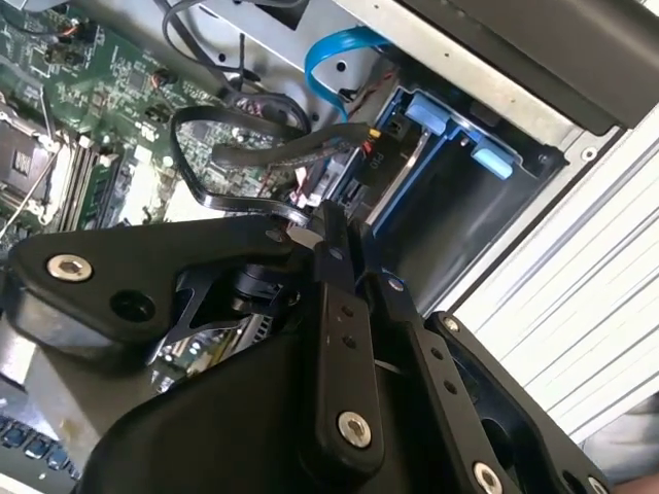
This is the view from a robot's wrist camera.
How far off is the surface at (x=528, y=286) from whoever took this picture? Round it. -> 0.35 m
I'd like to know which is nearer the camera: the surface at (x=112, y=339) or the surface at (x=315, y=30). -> the surface at (x=112, y=339)
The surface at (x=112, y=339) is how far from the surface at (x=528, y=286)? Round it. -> 0.35 m
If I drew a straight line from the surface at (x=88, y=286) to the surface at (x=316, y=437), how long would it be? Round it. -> 0.05 m
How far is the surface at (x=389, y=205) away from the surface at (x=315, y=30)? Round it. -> 0.10 m
